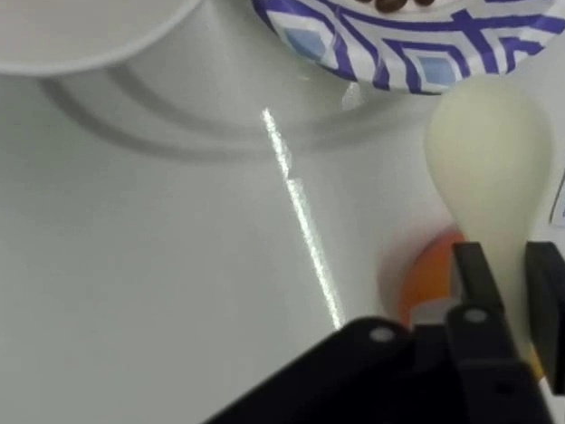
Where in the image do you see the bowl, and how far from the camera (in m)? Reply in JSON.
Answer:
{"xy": [429, 63], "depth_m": 0.240}

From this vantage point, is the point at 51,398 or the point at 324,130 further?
the point at 51,398

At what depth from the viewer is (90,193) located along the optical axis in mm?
277

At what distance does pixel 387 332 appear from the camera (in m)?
0.12

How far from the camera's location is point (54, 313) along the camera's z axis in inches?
11.56

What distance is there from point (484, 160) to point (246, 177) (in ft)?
0.42

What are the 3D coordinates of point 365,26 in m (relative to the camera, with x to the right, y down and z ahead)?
(0.032, -0.071, 0.251)

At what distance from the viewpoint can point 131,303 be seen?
29.7cm

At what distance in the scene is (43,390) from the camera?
307 millimetres

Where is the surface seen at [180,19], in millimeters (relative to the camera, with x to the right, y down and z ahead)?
(-21, -40, 144)

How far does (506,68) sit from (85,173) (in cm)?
16.7

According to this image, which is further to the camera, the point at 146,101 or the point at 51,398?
the point at 51,398

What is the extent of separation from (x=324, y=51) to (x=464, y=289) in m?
0.12

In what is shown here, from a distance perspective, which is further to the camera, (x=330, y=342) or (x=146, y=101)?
(x=146, y=101)

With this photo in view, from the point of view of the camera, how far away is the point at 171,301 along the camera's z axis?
29.9cm

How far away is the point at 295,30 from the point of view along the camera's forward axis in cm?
22.9

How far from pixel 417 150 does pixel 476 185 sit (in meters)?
0.12

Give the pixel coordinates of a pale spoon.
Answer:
(490,141)

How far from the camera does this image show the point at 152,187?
0.28m
